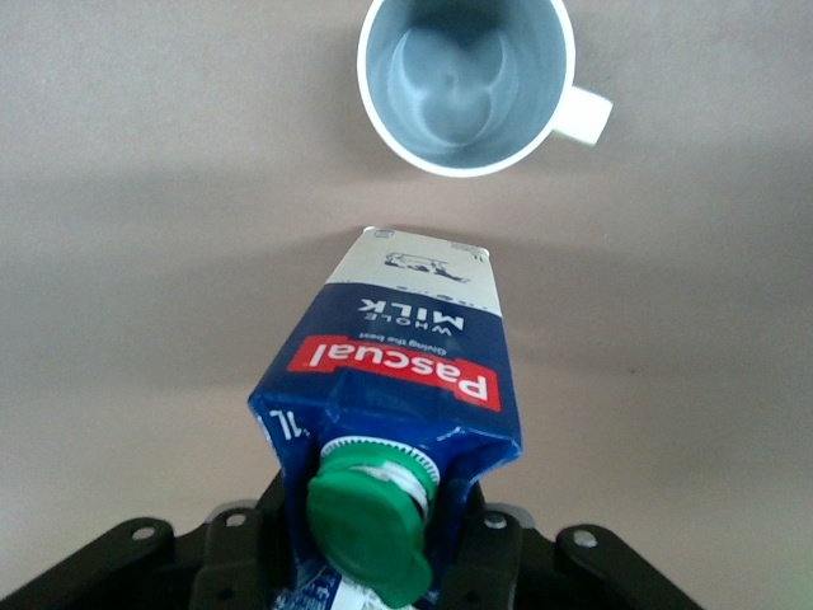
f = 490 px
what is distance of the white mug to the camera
Around 27.3 centimetres.
